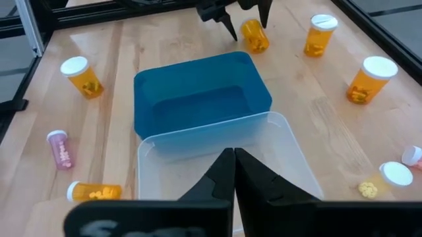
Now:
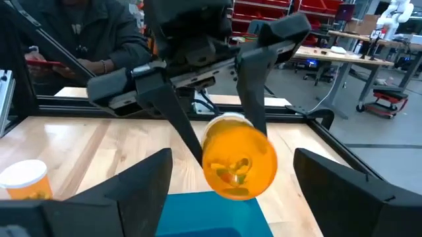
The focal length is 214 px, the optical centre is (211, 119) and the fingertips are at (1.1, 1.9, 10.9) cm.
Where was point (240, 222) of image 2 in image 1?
[241, 79]
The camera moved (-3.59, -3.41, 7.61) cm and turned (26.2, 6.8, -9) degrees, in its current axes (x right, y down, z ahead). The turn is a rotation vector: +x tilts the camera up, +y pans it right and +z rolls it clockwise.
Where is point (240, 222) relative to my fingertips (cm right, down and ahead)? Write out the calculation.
In image 1: (241, 79)
Lens distortion: small
With the camera's turn undone = (241, 79) rotated by (-26.2, -6.8, 9) degrees = (214, 182)
Parallax in y = 182 - 222 = -40 px
Pixels from centre = 182 - 119 = 63 px
Depth = (focal length · move down - pixels from centre · move ahead) / parallax = (214 · (-3.41) - 63 · 7.61) / (-40) = (-729.74 - 479.43) / (-40) = -1209.17 / (-40) = 30.2 cm
Right of the camera = (x - centre x) · depth / focal length = (240 - 211) · 30.2 / 214 = 4.1 cm
Down from the camera = (y - centre y) · depth / focal length = (222 - 119) · 30.2 / 214 = 14.5 cm
From the fingertips = (right, down, depth) - fingertips = (4.1, 14.5, 30.2) - (1.1, 1.9, 10.9) = (3.0, 12.6, 19.3) cm
Between the fingers? no
